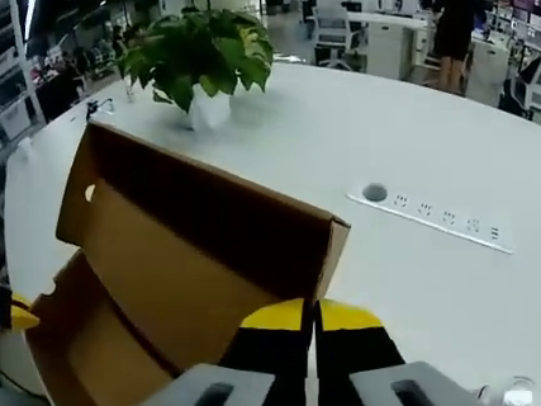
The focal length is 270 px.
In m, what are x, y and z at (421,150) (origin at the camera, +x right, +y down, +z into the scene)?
(0.306, -0.106, 0.475)

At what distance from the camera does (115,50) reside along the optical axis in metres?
4.830

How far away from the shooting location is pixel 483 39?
5.540 ft

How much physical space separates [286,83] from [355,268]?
69.6 centimetres

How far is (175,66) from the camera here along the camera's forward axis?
0.475 metres

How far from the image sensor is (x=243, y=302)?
161 mm

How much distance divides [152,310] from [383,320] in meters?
0.238

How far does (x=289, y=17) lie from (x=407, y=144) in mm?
5523

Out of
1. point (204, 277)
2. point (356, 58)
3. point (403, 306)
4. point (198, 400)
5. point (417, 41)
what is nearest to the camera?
point (198, 400)

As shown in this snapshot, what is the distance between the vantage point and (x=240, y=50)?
48.1 centimetres

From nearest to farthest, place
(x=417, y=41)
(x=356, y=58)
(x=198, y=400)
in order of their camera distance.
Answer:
(x=198, y=400) < (x=417, y=41) < (x=356, y=58)

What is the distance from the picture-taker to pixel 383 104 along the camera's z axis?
637 millimetres

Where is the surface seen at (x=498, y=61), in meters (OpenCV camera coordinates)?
(2.196, -1.378, 1.614)

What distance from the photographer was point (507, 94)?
1.644 metres

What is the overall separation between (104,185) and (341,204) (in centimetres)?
33.2

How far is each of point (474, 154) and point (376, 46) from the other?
2678mm

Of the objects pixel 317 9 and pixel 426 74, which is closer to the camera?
pixel 426 74

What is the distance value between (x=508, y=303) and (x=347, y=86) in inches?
28.65

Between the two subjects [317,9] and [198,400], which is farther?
[317,9]

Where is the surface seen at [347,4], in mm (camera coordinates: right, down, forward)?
(1292, -3639, 3751)

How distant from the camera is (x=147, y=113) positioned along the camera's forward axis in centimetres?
81.1

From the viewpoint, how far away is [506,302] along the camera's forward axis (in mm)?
226

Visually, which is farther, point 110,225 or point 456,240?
point 456,240
